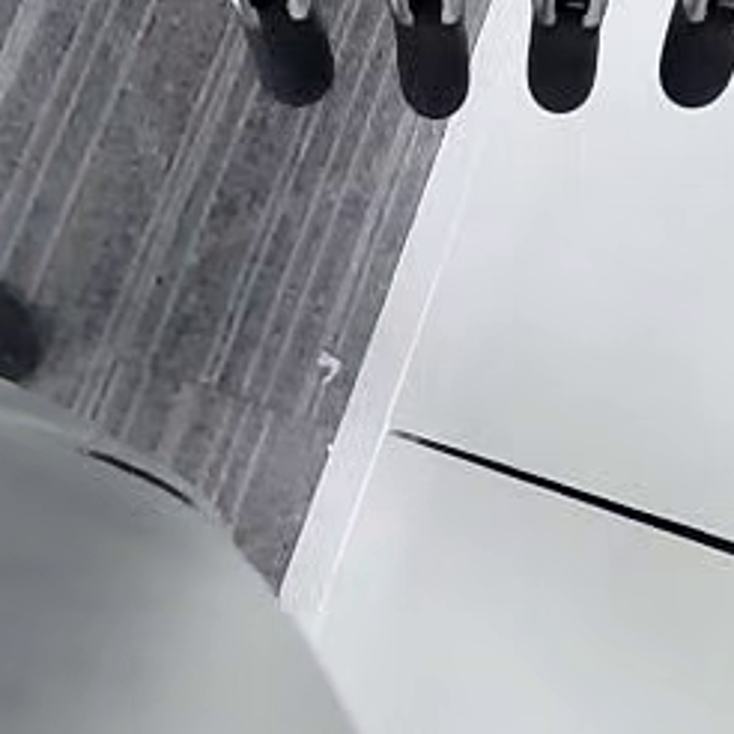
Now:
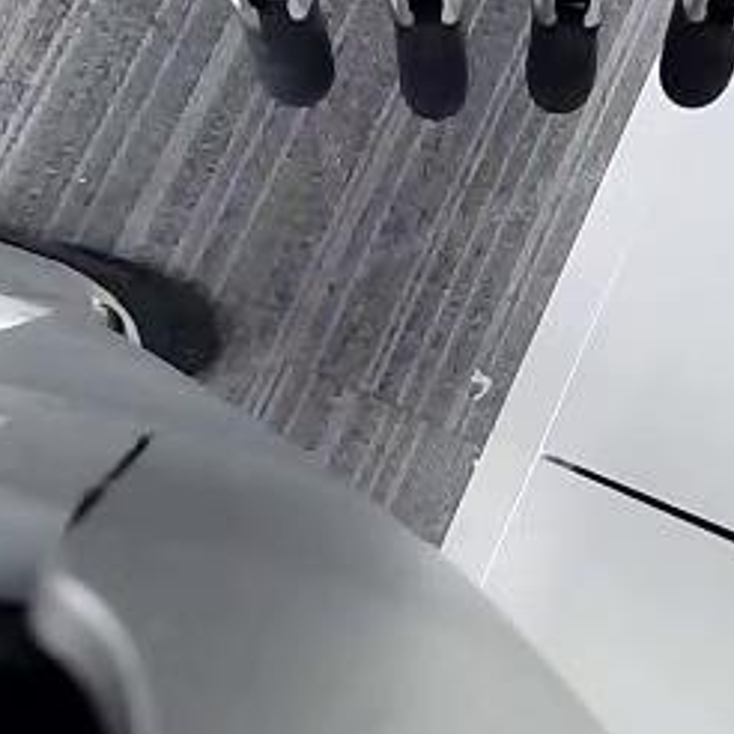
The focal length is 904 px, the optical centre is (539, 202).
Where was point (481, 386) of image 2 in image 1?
[330, 368]
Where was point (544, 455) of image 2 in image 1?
[390, 430]
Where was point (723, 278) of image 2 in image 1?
[541, 235]
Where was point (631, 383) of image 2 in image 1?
[464, 348]
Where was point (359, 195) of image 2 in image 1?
[183, 181]
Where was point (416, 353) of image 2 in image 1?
[257, 340]
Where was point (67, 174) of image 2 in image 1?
out of view
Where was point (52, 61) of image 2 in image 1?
out of view
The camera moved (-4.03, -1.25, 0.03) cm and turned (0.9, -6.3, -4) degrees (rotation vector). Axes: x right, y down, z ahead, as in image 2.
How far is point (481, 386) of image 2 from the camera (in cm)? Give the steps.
In image 1: (330, 368)
Lens distortion: small
Corrected for the turn = (330, 368) rotated by (-0.9, 6.3, 4) degrees = (421, 368)
Disparity in x = 421 - 481 = -60 px
Pixels from centre = 421 - 539 = -118 px
Depth = (focal length * move right - pixels from centre * move ahead) / disparity = (904 * (-4.03) - (-118) * 0.03) / (-60) = (-3643.12 - (-3.54)) / (-60) = -3639.58 / (-60) = 60.7 cm
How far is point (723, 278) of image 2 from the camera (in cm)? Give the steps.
In image 1: (541, 235)
Lens distortion: small
Corrected for the turn = (541, 235) rotated by (-0.9, 6.3, 4) degrees = (638, 253)
Disparity in x = 638 - 723 = -85 px
Pixels from centre = 638 - 539 = 99 px
Depth = (focal length * move right - pixels from centre * move ahead) / disparity = (904 * (-4.03) - 99 * 0.03) / (-85) = (-3643.12 - 2.97) / (-85) = -3646.09 / (-85) = 42.9 cm
